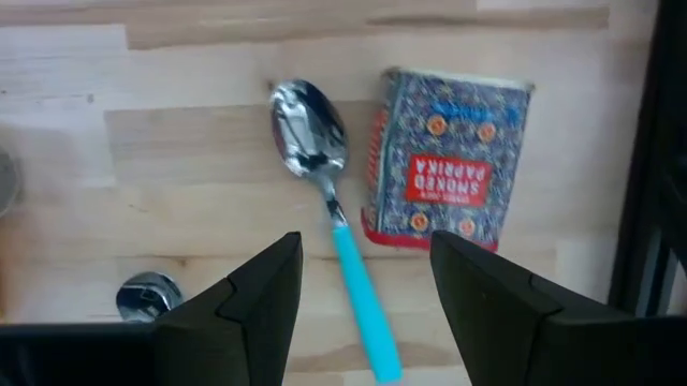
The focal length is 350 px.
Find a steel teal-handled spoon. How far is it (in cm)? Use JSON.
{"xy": [311, 139], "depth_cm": 18.4}
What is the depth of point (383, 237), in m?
0.164
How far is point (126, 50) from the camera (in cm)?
18.2
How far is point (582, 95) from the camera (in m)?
0.191
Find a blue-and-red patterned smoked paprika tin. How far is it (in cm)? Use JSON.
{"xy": [449, 121], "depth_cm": 15.2}
